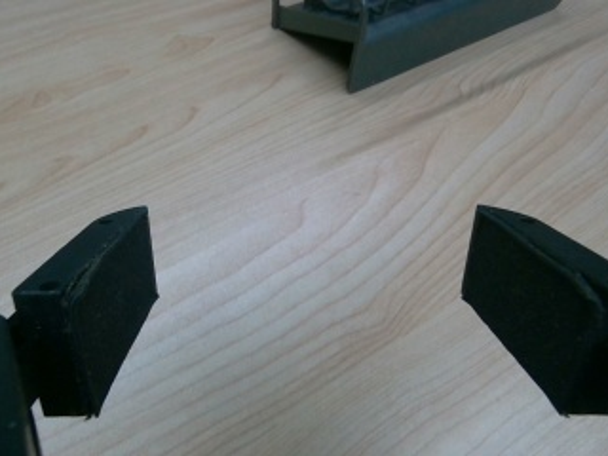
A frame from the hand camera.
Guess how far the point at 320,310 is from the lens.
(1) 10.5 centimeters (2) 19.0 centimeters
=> (2)
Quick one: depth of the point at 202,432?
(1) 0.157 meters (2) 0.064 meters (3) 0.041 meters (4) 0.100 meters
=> (1)
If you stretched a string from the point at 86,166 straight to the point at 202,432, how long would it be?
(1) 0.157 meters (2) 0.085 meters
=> (1)
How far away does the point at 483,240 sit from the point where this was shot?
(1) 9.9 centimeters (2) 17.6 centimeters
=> (1)
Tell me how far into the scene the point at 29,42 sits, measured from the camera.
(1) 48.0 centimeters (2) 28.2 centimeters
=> (2)
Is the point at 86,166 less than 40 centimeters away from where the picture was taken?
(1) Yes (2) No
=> (1)
